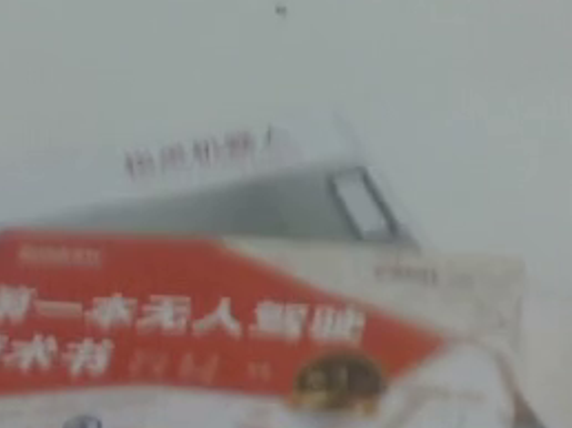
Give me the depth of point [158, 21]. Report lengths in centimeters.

66.1 centimeters or so.

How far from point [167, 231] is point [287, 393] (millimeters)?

Approximately 130 millimeters.

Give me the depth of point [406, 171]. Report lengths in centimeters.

Around 51.4 centimeters.

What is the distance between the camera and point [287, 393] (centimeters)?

37.5 centimeters.

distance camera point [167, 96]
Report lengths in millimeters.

The depth is 586 millimeters.

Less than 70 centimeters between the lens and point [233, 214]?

Yes

